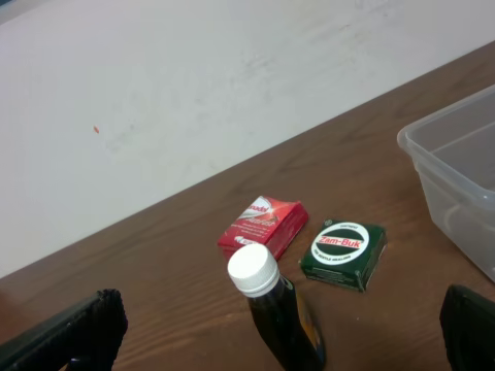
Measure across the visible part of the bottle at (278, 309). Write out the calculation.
Physical span ≈ 3.5 cm
Opposite edges: (254, 322), (300, 298)
Span in pixels = √((300 - 254)² + (322 - 298)²) = 52 px
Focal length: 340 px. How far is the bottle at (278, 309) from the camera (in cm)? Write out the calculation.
Depth = focal length × physical span / span in pixels = 340 × 3.5 / 52 = 22.9 cm
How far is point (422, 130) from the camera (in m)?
0.283
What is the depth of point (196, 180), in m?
0.652
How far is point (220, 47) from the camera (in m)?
0.555
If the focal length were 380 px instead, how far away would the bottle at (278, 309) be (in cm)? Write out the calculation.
Depth = focal length × physical span / span in pixels = 380 × 3.5 / 52 = 25.6 cm
